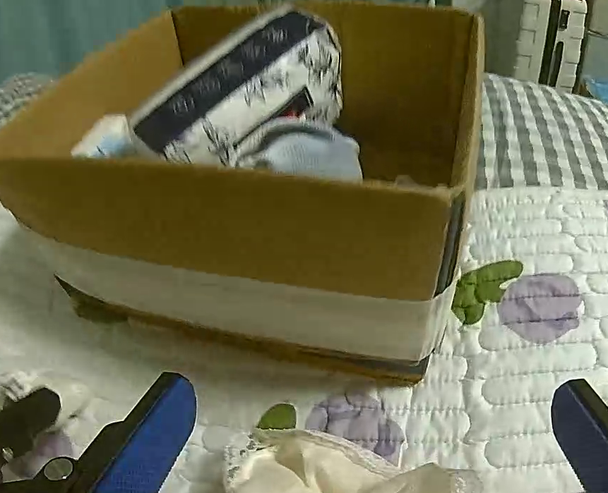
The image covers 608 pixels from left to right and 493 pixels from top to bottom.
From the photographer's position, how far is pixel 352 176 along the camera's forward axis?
18.3 cm

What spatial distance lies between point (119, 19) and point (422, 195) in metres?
1.278

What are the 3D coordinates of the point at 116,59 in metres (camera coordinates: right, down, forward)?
(-0.122, -0.115, 0.238)

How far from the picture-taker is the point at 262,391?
0.195 m

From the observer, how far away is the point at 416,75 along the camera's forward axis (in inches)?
9.99

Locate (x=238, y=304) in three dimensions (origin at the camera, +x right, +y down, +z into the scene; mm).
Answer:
(-25, 22, 165)

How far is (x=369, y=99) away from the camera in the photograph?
0.909 feet

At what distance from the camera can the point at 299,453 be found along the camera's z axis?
0.147 meters

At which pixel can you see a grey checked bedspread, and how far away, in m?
[574,133], 0.289 m

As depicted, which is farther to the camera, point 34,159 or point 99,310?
point 99,310

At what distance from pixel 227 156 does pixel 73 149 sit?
3.97 inches

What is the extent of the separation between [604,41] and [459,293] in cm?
161.5

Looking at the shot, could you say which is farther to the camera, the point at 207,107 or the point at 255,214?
the point at 207,107

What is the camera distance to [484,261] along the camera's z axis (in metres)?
0.224

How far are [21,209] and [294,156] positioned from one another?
13.0cm

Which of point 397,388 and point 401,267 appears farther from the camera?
point 397,388

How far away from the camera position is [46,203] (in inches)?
6.26

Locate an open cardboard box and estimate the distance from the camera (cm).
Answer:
(235, 218), 13.0 cm

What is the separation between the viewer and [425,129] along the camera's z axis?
27.6cm

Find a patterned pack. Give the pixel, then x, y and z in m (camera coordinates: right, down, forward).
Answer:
(249, 84), at (-0.028, -0.077, 0.198)
